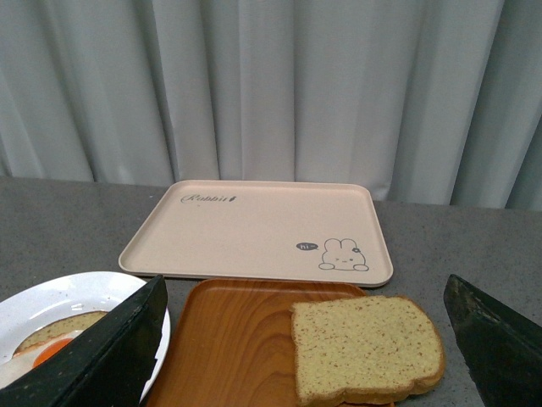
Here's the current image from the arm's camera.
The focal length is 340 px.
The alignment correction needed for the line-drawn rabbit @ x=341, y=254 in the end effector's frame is 93 millimetres to the right and 237 millimetres down.
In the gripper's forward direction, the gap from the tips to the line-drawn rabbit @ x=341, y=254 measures 316 millimetres.
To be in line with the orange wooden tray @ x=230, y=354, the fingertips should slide 52 millimetres to the left.
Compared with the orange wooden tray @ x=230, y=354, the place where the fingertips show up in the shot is higher.
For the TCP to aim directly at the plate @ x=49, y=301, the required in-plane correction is 276 millimetres to the left and 230 millimetres down.
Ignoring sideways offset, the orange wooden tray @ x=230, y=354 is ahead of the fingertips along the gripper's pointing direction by 154 millimetres.
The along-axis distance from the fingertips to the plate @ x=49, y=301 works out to 215 millimetres.
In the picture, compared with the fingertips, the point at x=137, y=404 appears lower.
